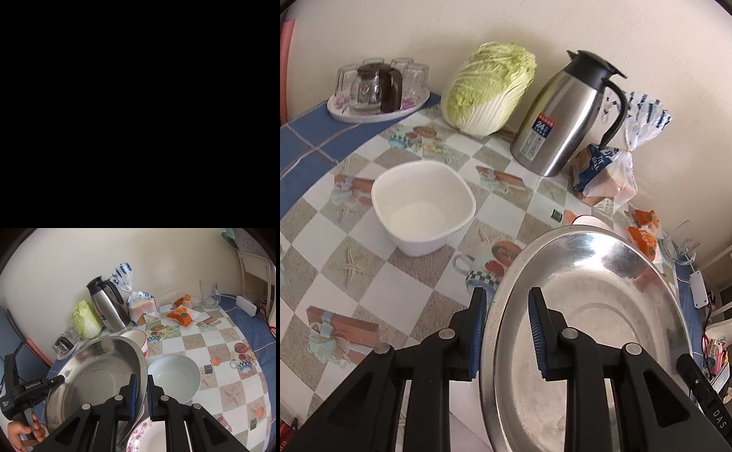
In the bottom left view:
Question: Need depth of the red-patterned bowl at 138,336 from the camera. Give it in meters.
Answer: 0.335

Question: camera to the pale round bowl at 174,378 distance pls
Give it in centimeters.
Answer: 22.9

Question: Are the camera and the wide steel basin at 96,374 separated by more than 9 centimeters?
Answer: Yep.

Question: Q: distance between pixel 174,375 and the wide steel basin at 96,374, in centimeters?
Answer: 16.7

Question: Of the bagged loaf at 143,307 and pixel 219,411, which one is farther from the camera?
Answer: bagged loaf at 143,307

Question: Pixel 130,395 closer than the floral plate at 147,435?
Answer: Yep.

